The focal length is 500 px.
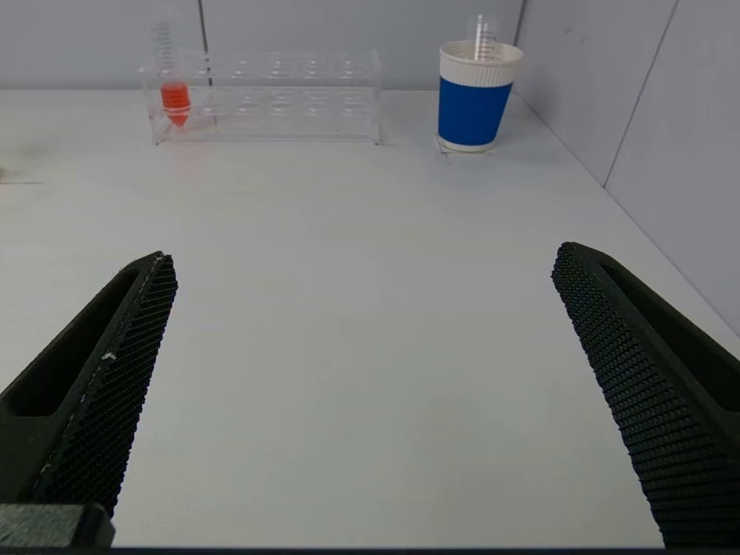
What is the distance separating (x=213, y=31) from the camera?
62.0cm

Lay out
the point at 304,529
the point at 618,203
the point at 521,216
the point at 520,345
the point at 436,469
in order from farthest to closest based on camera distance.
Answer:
the point at 618,203 → the point at 521,216 → the point at 520,345 → the point at 436,469 → the point at 304,529

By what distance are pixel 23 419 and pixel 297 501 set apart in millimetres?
167

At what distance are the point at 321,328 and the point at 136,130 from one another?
37.3 cm

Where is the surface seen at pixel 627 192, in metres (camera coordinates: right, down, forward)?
(0.213, -0.071, 0.437)

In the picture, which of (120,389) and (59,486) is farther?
(120,389)

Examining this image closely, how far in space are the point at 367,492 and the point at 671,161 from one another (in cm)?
32.5

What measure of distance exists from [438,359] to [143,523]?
0.559ft

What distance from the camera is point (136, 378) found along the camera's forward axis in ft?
0.31

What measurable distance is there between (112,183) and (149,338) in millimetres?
391

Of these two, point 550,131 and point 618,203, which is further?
point 550,131

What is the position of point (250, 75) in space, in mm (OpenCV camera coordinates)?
(-159, -265, 651)

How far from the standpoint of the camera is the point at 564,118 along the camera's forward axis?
0.55 metres

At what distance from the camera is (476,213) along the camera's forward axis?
422mm

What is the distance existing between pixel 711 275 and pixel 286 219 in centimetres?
29.8

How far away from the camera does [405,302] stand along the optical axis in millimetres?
328

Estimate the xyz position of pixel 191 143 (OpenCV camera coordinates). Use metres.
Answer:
(-0.185, -0.138, 0.506)

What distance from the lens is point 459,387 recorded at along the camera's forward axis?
0.903 ft

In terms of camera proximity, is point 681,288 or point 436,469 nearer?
point 436,469

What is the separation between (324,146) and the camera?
0.51m

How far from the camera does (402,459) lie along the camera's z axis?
237 millimetres

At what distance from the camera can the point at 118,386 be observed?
0.285 feet

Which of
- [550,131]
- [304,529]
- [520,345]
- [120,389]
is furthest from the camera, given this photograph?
[550,131]
